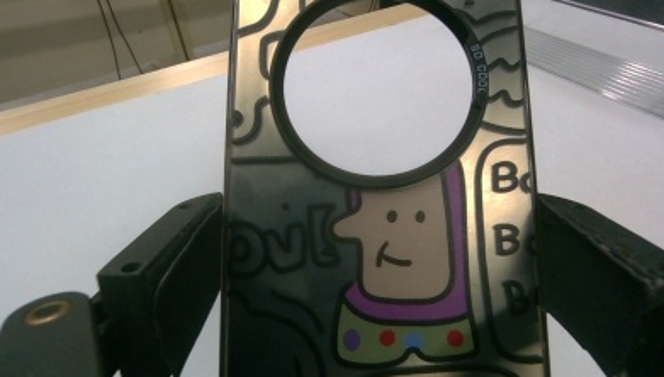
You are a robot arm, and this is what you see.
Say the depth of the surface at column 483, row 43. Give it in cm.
8.8
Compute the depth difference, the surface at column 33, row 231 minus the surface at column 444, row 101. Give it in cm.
-10.8
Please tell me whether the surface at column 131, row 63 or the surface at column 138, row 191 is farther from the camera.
surface at column 131, row 63
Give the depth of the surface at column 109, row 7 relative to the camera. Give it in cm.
122.2
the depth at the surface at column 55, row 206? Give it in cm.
27.3
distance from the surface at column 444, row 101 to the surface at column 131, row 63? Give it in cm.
136.4
